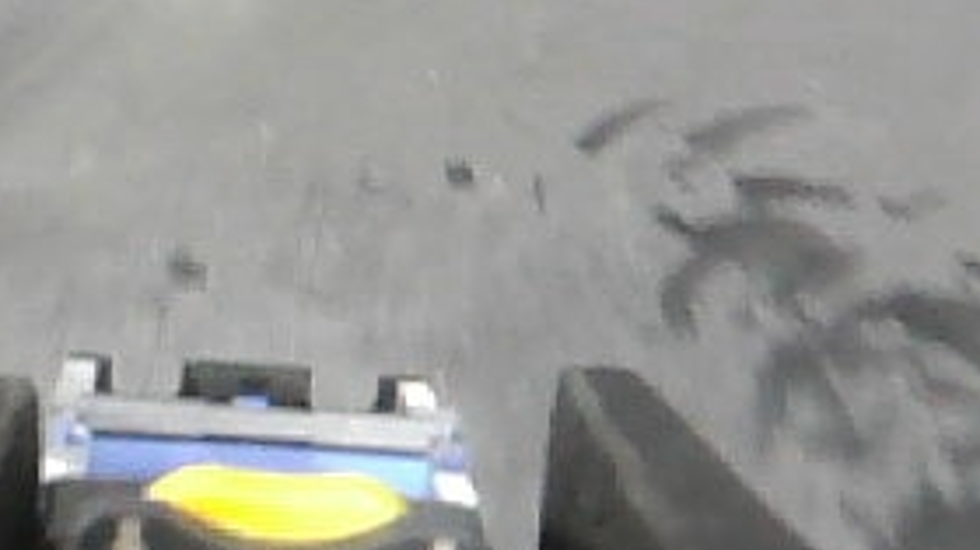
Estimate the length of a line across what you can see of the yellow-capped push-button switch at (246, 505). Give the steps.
Actual size ≈ 1.5 cm
Edge pixels: (151, 500), (403, 514)
Apparent size = √((403 − 151)² + (514 − 500)²) = 252 px
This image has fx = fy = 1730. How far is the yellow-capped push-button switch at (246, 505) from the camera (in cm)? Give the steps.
Depth = focal length × actual size / apparent size = 1730 × 1.5 / 252 = 10.3 cm
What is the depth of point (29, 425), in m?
0.110
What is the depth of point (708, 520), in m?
0.096
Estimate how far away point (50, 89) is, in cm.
38.2
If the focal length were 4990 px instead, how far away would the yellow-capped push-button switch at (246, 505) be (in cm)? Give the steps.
Depth = focal length × actual size / apparent size = 4990 × 1.5 / 252 = 29.7 cm
